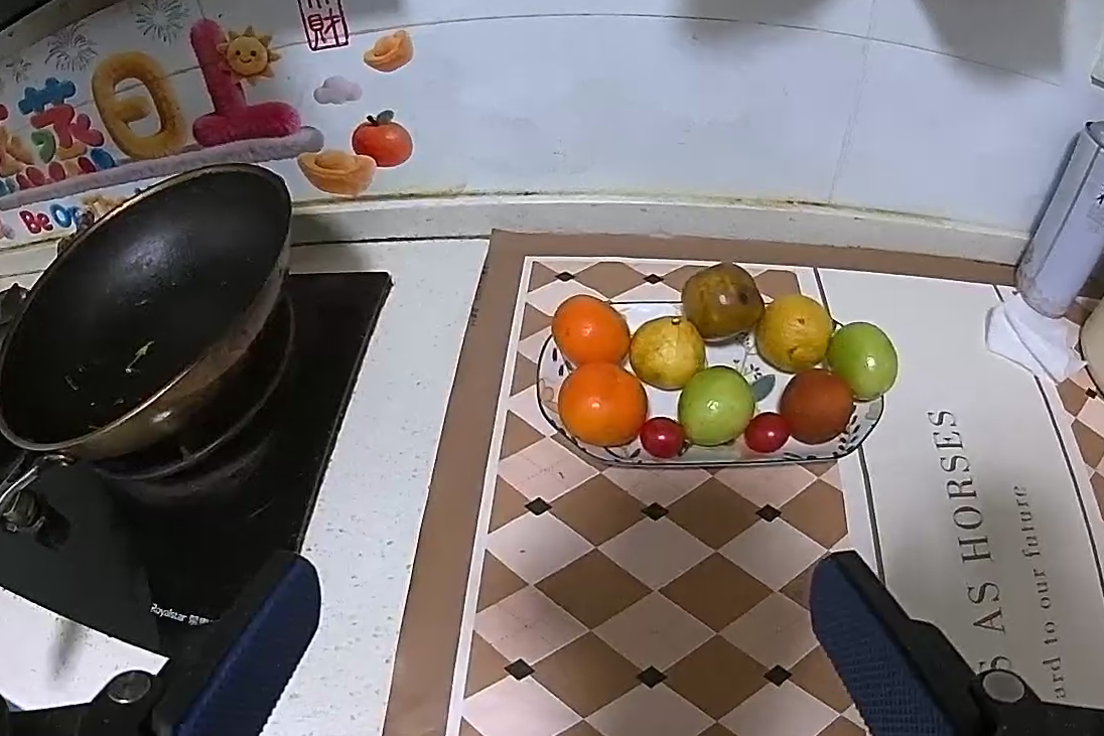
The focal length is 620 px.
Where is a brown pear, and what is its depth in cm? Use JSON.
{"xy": [721, 300], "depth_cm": 44.4}
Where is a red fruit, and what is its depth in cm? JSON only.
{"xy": [816, 405], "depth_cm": 40.6}
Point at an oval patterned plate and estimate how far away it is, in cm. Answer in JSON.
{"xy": [861, 435], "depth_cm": 41.8}
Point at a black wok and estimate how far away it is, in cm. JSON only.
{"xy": [142, 320], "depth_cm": 48.2}
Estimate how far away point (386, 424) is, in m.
0.480
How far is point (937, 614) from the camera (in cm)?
35.1
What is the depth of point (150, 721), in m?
0.061
